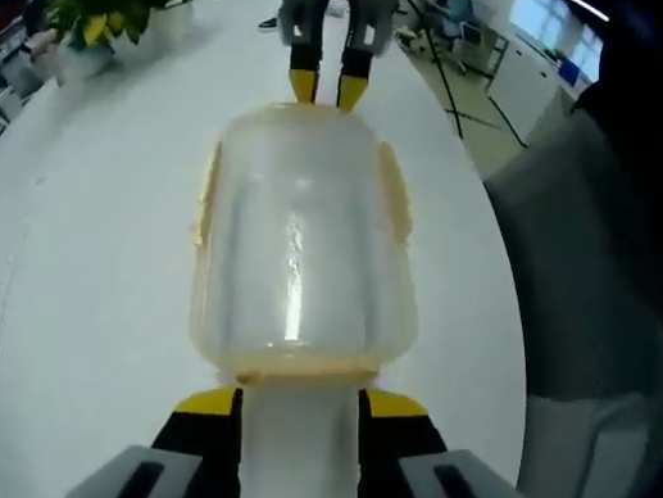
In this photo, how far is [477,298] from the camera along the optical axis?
215mm

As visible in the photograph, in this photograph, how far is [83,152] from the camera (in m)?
0.239

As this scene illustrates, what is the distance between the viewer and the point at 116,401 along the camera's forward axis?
132mm

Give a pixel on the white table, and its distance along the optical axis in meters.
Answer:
[73, 267], 0.171 meters

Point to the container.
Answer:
(302,248)

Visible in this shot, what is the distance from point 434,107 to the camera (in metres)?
0.351

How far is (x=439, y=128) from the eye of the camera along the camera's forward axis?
32.3 cm

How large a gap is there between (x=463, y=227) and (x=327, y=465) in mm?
238

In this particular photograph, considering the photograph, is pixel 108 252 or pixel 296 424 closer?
pixel 296 424

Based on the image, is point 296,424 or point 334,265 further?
point 334,265

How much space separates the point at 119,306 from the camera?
0.546 feet

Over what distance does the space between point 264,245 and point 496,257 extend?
223 millimetres

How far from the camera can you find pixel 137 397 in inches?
5.44

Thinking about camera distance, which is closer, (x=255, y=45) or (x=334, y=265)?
(x=334, y=265)

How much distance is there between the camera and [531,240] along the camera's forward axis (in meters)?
0.249

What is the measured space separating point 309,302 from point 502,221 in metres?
0.253

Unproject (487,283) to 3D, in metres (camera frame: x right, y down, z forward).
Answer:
(0.149, 0.029, 0.224)

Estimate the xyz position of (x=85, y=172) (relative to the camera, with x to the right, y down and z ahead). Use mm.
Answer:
(-301, -104, 223)

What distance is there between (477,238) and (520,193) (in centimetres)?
9.3
